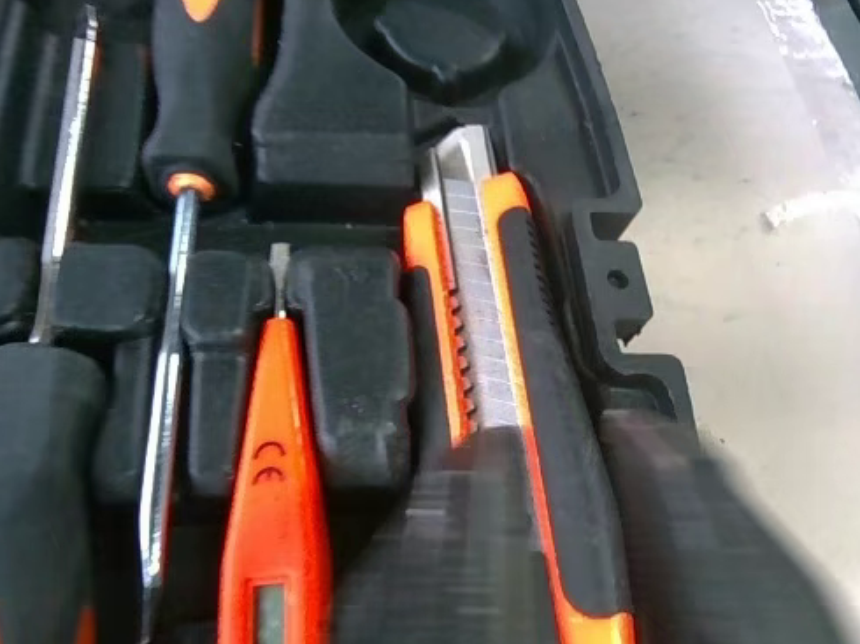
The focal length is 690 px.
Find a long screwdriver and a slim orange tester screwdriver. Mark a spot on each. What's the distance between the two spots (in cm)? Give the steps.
Long screwdriver: pixel (16, 636), depth ≈ 10.0 cm
Slim orange tester screwdriver: pixel (274, 611), depth ≈ 10.8 cm
Difference in the image plane ≈ 3.6 cm
Depth difference = 10.8 - 10.0 = 0.8 cm
Straight-line distance = √(difference in the image plane² + depth difference²) = √(3.6² + 0.8²) = 3.7 cm
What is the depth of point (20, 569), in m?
0.104
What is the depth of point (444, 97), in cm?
17.0
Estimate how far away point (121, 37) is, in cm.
16.0
